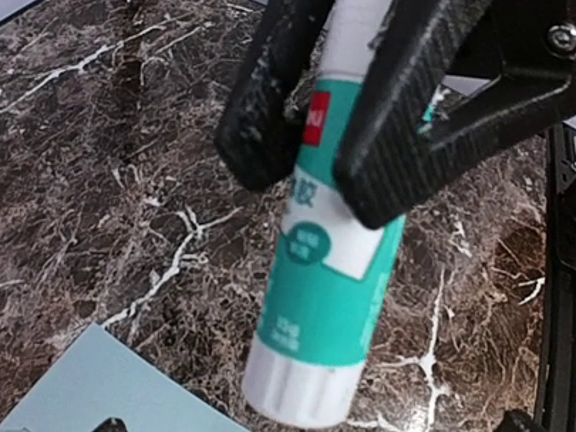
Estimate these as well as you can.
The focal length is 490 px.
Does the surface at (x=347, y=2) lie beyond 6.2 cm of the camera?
Yes
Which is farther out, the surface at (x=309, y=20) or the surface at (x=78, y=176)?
The surface at (x=78, y=176)
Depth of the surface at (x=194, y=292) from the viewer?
~36.8 cm
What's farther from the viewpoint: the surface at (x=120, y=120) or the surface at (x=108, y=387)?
The surface at (x=120, y=120)
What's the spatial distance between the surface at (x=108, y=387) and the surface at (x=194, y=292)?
~10.0 cm
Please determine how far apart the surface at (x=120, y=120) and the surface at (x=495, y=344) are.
~41.2 cm
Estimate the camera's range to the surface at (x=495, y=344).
~39.9 cm
